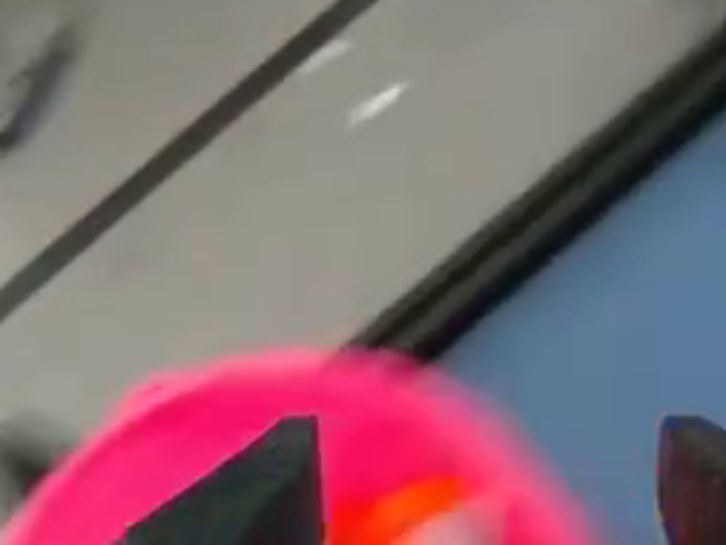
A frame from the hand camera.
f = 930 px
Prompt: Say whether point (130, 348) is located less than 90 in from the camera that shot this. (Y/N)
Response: Y.

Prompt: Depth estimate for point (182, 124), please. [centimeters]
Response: Approx. 171.1 cm.

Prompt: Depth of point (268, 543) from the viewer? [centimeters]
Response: Approx. 7.9 cm.

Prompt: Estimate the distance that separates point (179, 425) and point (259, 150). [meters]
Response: Approx. 1.399 m.

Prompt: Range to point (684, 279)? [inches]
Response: Approx. 12.6 in.

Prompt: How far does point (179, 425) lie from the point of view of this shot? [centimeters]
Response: Approx. 23.2 cm.

